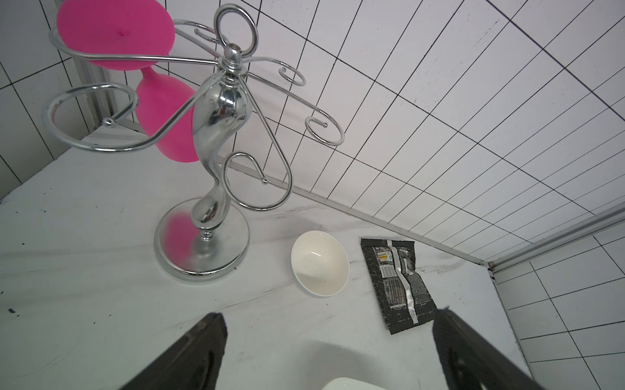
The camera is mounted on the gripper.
1. What advance is still needed to bring the fingertips level with the chrome stand at pixel (202, 234)?
Options: 16.7 in | 48.9 in | 9.8 in | 28.6 in
9.8 in
2. Determine whether the chrome stand at pixel (202, 234) is positioned to the right of the gripper in the frame.
Options: Yes | No
No
3. Give the distance from the end effector fingertips to the small white bowl at pixel (320, 263).
Options: 6.4 in | 9.7 in | 22.2 in | 14.7 in
14.7 in
